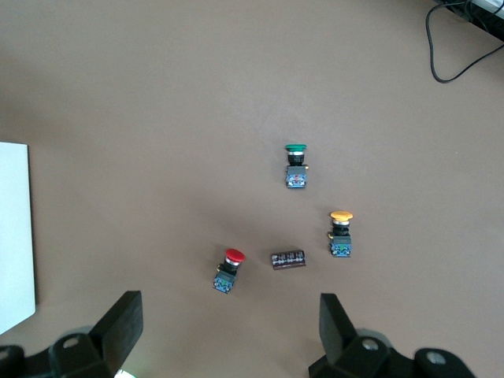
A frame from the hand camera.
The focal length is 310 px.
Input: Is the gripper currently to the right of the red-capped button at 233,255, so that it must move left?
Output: Yep
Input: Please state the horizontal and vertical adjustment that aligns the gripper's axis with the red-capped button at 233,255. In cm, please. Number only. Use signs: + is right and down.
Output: -2.4, 10.9
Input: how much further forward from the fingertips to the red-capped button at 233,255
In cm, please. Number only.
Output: 39.7
